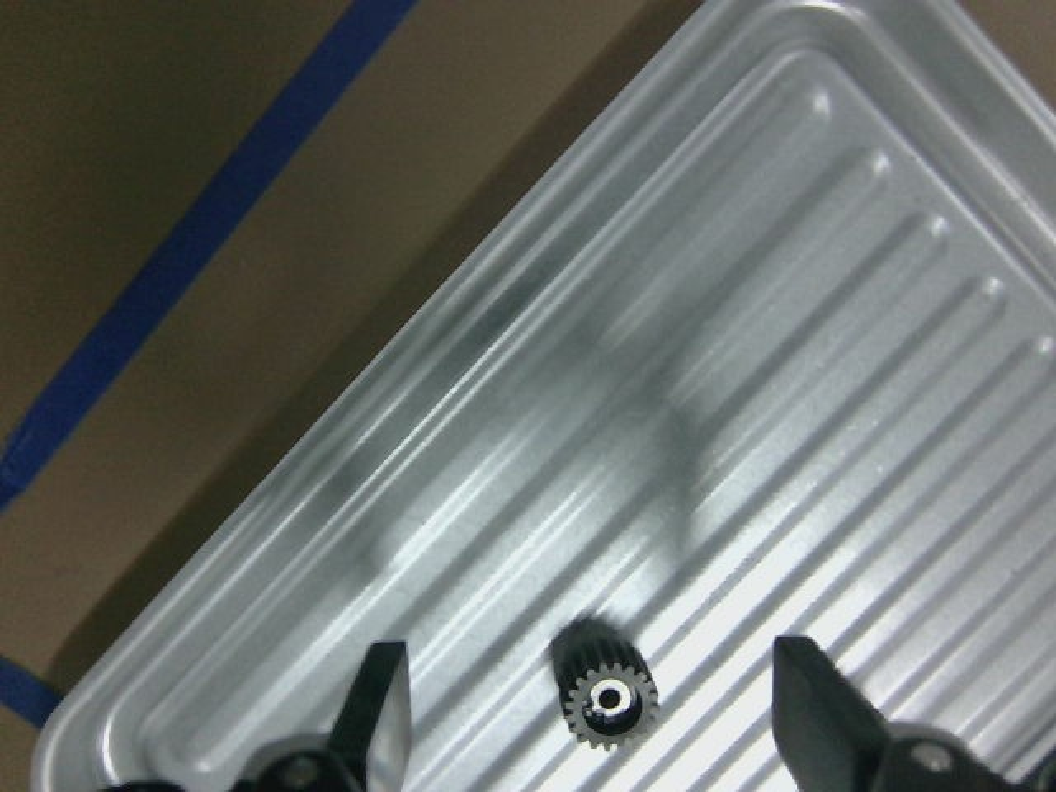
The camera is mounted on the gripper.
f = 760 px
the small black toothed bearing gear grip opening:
21 mm
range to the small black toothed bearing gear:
173 mm
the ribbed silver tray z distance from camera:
169 mm
